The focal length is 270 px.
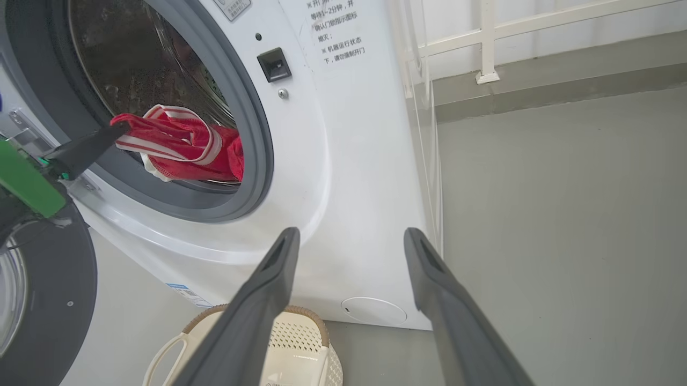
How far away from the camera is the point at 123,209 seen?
40.4 cm

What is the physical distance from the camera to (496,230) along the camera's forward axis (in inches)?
21.10

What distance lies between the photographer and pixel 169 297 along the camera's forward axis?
70.1cm

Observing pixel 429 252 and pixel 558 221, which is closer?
pixel 429 252

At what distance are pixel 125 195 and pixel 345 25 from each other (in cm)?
41.1

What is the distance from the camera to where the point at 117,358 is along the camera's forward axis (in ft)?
1.94

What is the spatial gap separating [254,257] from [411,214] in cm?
25.5

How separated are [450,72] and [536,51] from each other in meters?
0.30

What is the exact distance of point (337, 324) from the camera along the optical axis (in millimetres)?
487

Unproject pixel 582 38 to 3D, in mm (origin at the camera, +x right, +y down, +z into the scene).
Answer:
(786, -509, 824)

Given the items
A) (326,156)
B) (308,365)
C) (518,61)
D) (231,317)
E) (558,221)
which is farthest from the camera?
(518,61)

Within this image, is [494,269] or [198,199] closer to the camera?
[198,199]

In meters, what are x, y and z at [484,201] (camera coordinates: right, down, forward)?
(0.325, 0.019, 0.602)

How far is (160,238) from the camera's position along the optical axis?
421mm

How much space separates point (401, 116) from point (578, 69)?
952 millimetres

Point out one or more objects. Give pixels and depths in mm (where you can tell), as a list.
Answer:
- blue sticker (180, 287): 542 mm
- washing machine door (49, 300)

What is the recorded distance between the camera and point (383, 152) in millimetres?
205

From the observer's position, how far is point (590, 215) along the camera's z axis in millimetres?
492
